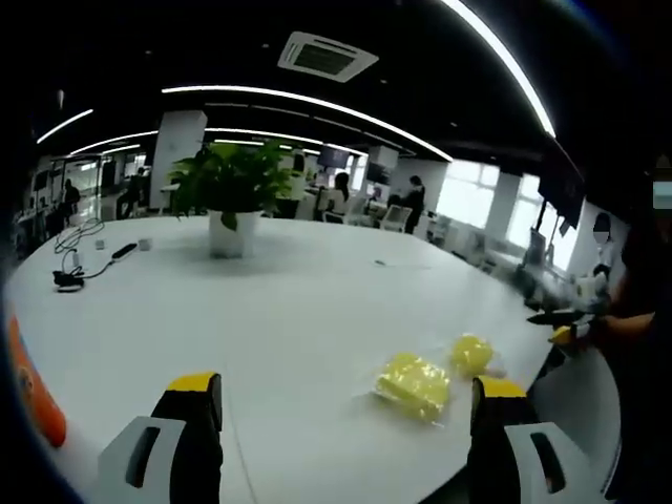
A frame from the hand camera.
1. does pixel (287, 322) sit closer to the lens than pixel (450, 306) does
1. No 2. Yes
2
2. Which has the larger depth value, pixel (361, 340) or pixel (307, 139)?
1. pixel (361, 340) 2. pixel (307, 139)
2
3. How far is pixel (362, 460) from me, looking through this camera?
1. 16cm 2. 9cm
1
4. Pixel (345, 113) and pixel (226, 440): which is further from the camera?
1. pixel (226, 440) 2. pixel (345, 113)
2
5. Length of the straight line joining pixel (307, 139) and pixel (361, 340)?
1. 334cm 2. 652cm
2
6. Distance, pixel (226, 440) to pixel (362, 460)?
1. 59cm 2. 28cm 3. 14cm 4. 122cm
3
